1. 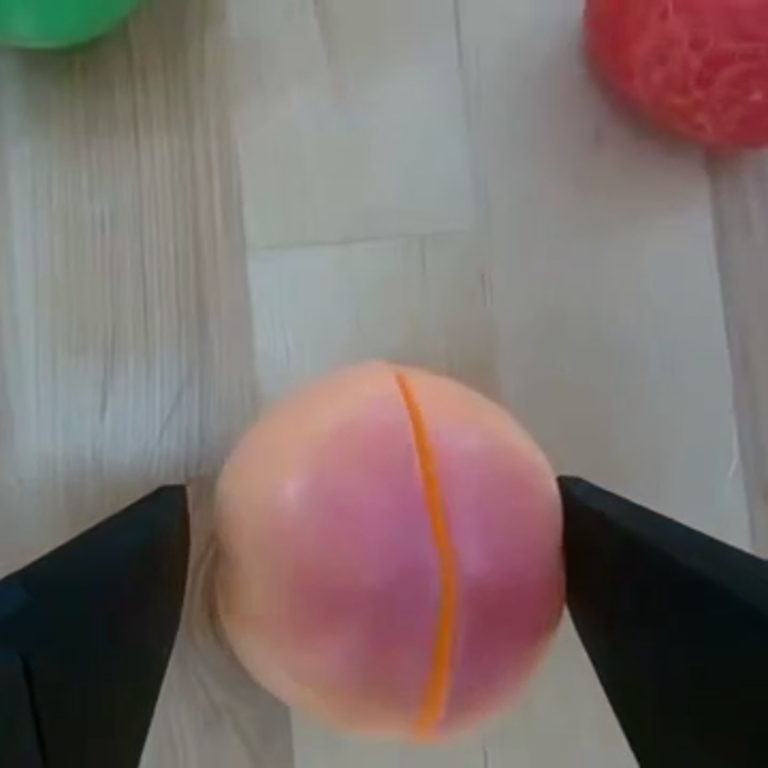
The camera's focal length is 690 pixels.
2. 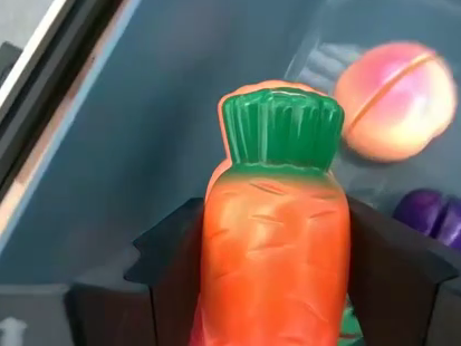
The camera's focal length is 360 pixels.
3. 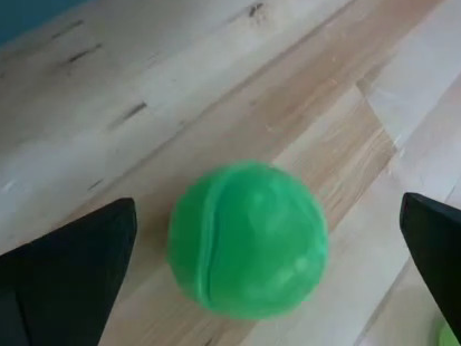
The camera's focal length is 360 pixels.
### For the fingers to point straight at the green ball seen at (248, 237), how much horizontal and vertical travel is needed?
0.6 centimeters to the left / 0.6 centimeters down

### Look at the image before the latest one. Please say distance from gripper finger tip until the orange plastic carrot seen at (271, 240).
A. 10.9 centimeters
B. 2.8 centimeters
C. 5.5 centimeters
B

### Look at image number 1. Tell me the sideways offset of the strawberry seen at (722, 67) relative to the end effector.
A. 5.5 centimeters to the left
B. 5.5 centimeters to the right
B

